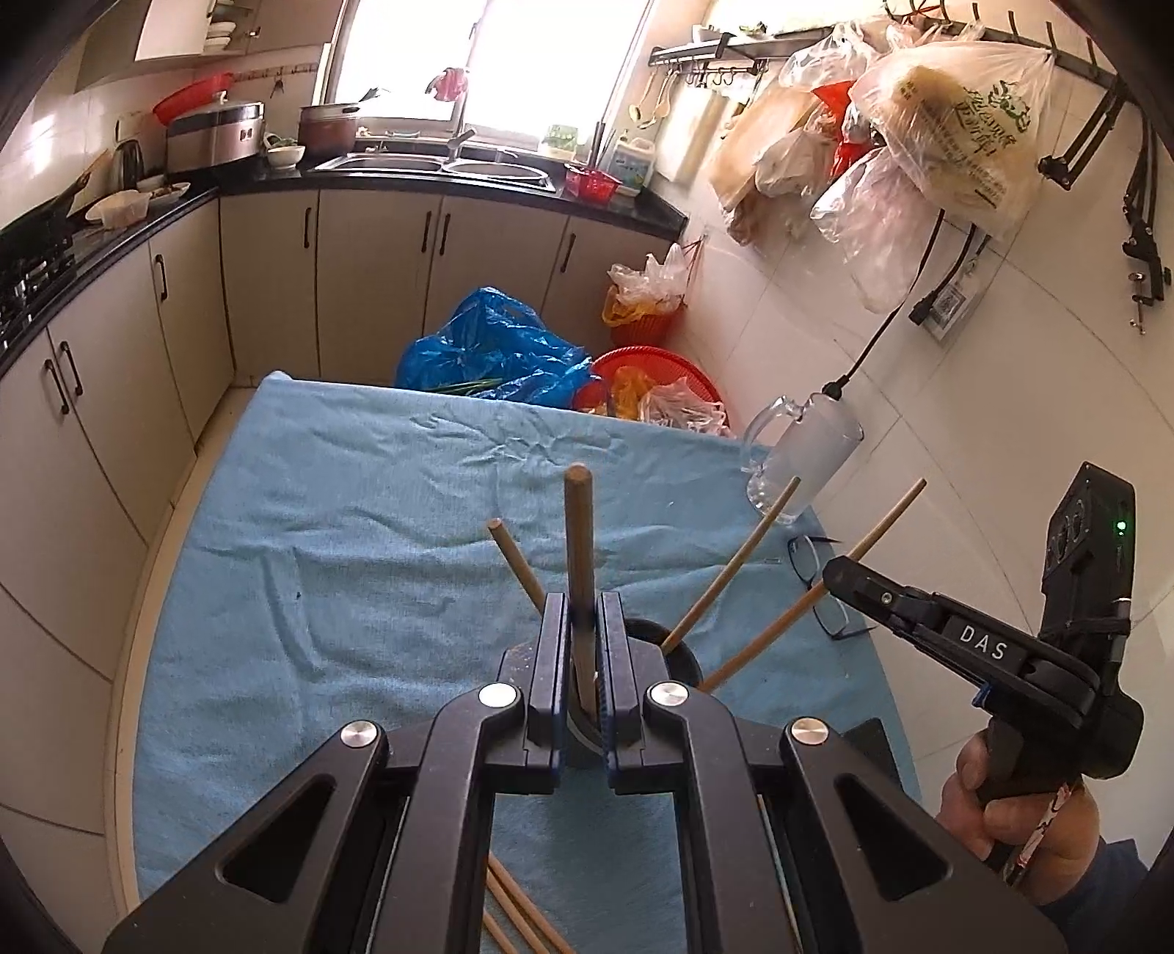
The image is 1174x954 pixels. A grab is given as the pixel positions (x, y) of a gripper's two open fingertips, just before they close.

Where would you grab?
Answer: [[729, 534], [766, 558]]

